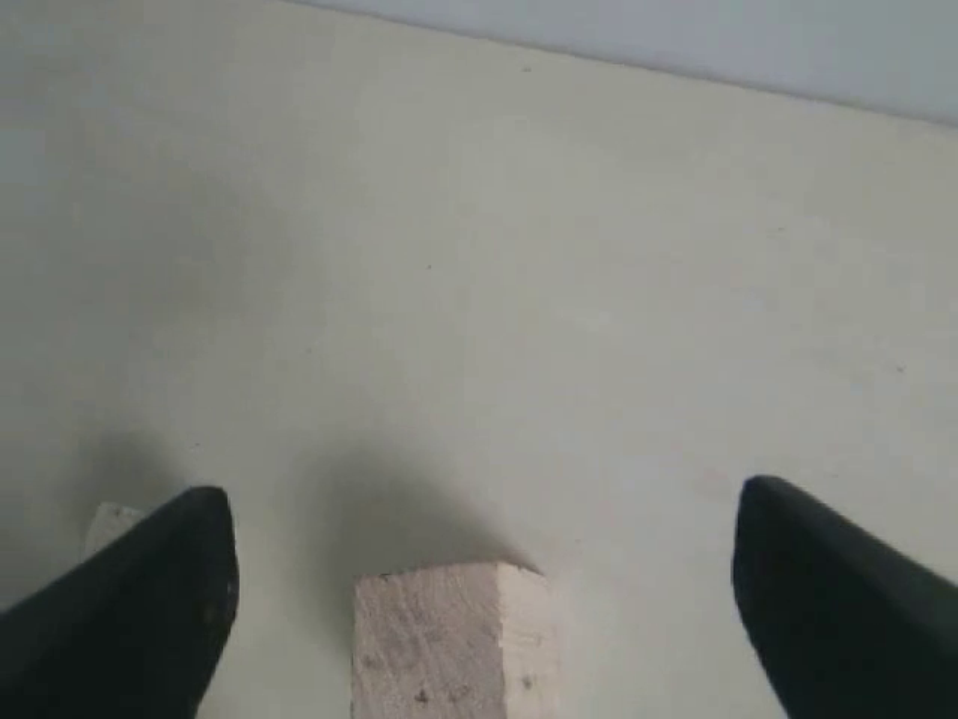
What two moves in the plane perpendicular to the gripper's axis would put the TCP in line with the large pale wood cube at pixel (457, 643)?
0.6 centimetres left, 9.0 centimetres down

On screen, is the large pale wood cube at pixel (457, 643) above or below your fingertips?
below

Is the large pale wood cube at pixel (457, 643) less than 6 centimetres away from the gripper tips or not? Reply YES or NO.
NO

